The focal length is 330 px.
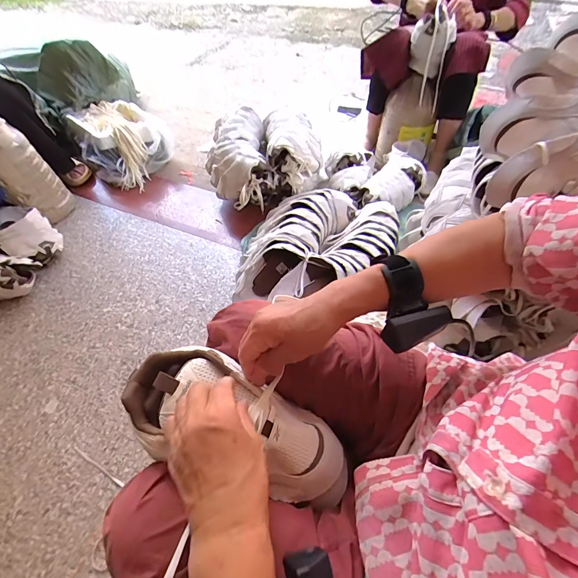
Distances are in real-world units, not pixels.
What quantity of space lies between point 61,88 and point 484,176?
5.390ft

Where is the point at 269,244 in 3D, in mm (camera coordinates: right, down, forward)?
(-53, -120, 904)

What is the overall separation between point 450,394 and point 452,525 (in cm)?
14.3

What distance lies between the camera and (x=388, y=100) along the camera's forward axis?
1.34m

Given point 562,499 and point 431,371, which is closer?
point 562,499

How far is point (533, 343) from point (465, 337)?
151 mm

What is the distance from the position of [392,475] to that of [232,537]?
15.5cm

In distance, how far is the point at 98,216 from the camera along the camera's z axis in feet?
4.07

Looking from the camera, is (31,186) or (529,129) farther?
(31,186)

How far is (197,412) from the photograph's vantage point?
0.27 meters

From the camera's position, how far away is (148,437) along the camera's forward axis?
1.092ft

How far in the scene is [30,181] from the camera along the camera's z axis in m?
1.09

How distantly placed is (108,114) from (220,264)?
36.72 inches

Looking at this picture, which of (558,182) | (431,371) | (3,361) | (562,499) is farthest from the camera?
(3,361)

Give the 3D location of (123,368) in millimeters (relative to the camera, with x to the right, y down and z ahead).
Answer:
(-433, 206, 868)

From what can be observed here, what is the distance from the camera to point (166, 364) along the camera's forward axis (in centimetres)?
38.0

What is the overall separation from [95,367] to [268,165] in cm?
76.4

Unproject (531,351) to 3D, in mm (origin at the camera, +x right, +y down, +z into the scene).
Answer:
(519, 134, 713)

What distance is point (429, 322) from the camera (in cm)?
33.8

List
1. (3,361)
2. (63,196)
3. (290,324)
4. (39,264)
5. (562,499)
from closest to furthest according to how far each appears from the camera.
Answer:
(562,499)
(290,324)
(3,361)
(39,264)
(63,196)

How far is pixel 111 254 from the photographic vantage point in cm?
111.5

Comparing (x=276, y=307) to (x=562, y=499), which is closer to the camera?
(x=562, y=499)

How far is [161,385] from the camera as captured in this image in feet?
1.10
